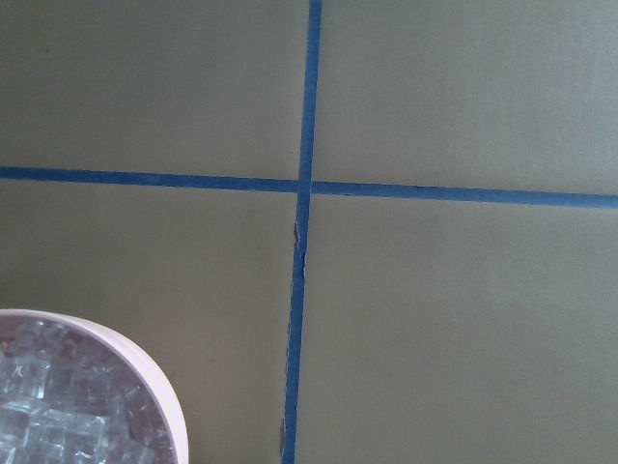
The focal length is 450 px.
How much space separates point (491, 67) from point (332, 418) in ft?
0.99

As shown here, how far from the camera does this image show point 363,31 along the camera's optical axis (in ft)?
1.19

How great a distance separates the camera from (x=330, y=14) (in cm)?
36.3

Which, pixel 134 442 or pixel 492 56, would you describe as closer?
pixel 134 442

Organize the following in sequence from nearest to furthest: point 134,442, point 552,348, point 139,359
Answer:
point 139,359 → point 134,442 → point 552,348

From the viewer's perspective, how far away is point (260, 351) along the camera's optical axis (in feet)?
1.14

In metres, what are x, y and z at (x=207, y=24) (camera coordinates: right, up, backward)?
(-0.084, 0.169, -0.366)

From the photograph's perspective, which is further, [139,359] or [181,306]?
[181,306]

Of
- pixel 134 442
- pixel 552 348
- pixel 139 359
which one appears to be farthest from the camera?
pixel 552 348

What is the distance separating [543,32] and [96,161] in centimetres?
37.4

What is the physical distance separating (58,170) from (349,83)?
246 millimetres

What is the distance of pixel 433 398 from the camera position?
13.47 inches

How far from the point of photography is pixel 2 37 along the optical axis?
0.37m

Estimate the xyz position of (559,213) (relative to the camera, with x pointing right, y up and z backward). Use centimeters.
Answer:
(19.4, 1.3, -34.7)

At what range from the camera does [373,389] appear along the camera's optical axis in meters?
0.34

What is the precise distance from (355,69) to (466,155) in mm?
112

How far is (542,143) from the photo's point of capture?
1.151 feet

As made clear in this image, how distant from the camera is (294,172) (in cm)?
35.6

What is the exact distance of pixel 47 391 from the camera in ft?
0.95

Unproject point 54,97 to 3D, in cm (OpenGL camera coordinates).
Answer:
(-21.0, 11.0, -36.6)

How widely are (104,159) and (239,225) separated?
0.12 metres

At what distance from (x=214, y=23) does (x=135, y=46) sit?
0.223ft

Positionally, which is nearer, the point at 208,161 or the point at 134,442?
the point at 134,442
